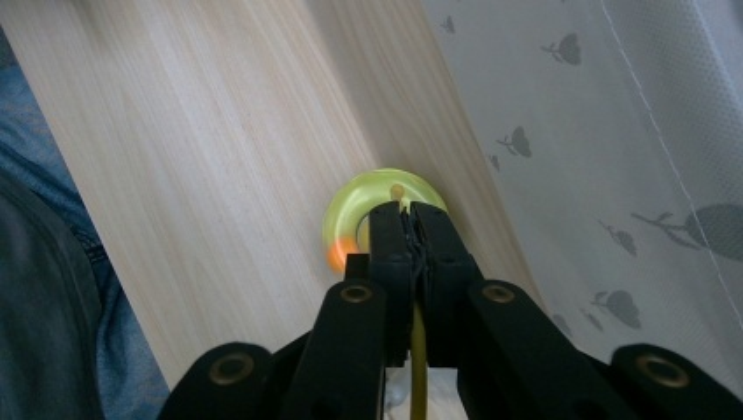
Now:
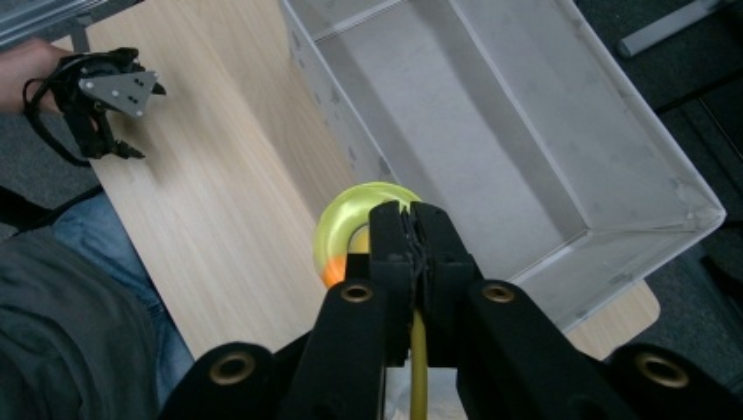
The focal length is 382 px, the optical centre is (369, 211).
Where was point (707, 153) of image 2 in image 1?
out of view
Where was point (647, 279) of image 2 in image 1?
out of view
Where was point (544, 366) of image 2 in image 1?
on the gripper
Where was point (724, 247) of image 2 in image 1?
out of view
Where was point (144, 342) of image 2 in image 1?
[75, 302]
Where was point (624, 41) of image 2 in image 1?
out of view
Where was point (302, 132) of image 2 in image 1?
out of view
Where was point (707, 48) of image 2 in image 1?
out of view
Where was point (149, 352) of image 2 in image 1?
[85, 318]
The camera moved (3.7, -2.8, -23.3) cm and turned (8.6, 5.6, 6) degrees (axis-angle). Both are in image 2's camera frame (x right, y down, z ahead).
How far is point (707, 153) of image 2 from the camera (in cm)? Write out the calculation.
Same point in image 1: out of view, so can't triangulate
Depth by eye ≈ 131.9 cm
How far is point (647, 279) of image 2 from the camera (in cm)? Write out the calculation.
Same point in image 1: out of view, so can't triangulate
Depth by eye ≈ 123.3 cm
